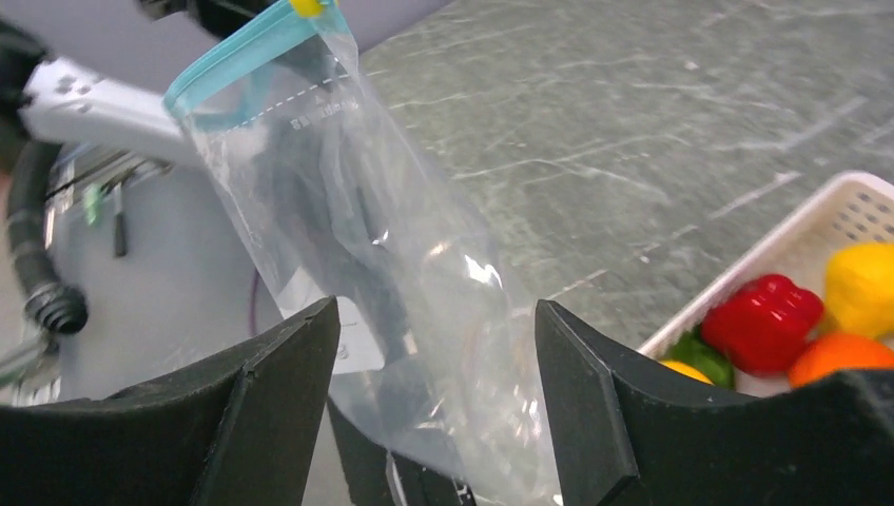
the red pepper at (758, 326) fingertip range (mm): 310
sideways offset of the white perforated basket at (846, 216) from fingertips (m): right by 0.34
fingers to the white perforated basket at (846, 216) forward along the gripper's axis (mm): 195
